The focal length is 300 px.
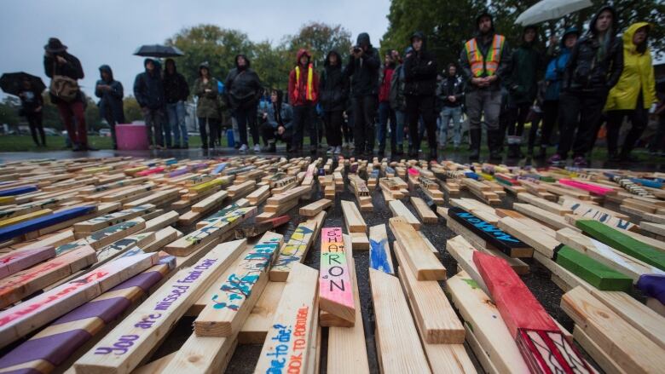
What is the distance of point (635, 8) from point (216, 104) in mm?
19175

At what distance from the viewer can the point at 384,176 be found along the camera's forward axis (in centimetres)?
412

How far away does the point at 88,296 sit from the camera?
114cm

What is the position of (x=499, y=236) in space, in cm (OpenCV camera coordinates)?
(89, 26, 163)

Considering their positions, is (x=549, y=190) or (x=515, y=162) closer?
(x=549, y=190)

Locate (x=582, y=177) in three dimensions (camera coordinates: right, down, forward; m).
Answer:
(3.07, -0.12, 3.74)

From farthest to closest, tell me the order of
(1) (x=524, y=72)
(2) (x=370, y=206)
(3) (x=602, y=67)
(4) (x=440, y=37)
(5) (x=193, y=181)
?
(4) (x=440, y=37)
(1) (x=524, y=72)
(3) (x=602, y=67)
(5) (x=193, y=181)
(2) (x=370, y=206)

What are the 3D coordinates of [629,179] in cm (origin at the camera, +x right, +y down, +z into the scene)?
(340, -9, 349)

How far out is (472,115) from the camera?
5781 millimetres

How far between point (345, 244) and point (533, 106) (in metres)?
8.81

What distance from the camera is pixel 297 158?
638 centimetres

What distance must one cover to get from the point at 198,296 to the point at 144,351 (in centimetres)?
30

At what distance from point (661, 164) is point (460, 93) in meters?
4.87

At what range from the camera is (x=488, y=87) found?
5.56m

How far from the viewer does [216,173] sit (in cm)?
396

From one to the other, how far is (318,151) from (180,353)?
318 inches

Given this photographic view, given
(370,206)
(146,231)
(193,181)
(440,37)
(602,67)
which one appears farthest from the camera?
(440,37)

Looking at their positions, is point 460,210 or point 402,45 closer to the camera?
point 460,210

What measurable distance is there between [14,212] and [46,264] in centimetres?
126

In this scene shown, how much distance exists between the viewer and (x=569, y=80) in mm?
5359

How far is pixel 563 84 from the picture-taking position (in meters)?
5.56

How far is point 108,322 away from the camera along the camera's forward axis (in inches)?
41.8

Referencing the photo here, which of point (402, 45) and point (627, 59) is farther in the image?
point (402, 45)
